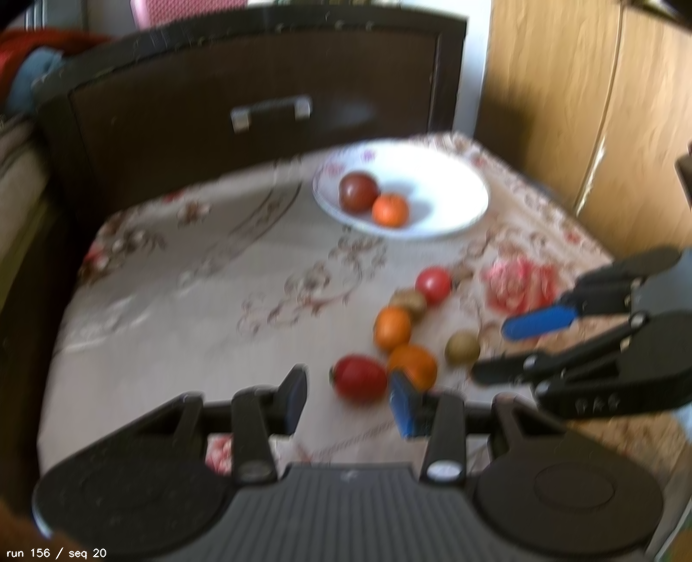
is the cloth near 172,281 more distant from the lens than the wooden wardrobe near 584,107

No.

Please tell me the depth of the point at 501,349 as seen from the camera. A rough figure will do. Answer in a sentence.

Relative to the camera, the point at 501,349 sits at a depth of 9 in.

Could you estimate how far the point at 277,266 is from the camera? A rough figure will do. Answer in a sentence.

The range from the camera to the point at 277,266 is 11 in.

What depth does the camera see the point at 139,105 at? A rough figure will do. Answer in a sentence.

The point at 139,105 lies at roughly 10 in from the camera.

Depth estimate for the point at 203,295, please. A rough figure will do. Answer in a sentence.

The point at 203,295 has a depth from the camera of 10 in.

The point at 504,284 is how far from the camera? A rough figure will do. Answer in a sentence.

The z-distance from the camera to the point at 504,284 is 11 in.

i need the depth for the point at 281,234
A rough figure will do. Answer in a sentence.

From the lens, the point at 281,234 is about 12 in away.

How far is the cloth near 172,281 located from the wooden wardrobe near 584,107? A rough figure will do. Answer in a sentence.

Going straight from the cloth near 172,281 to the wooden wardrobe near 584,107 covers 35 in.

